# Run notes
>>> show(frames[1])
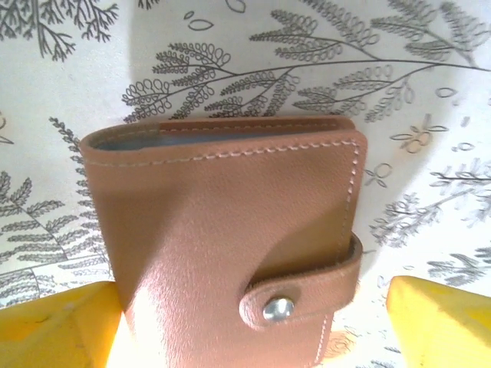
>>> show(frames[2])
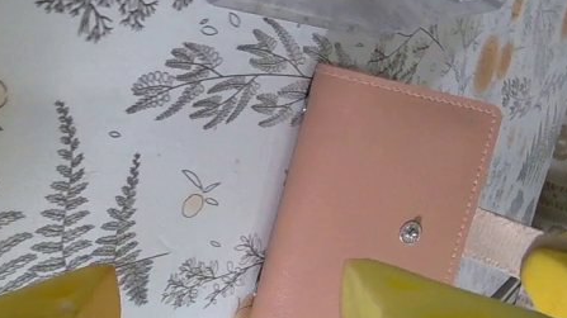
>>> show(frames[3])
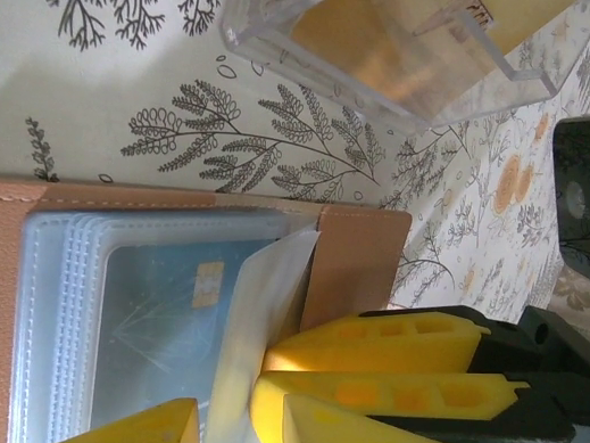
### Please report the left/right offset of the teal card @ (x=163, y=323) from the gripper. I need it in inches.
left by 0.7 inches

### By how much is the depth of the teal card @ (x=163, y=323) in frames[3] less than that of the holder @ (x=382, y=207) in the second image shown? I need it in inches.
3.3 inches

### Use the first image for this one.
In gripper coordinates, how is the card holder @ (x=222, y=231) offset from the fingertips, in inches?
left by 0.3 inches, up by 1.0 inches and back by 0.2 inches

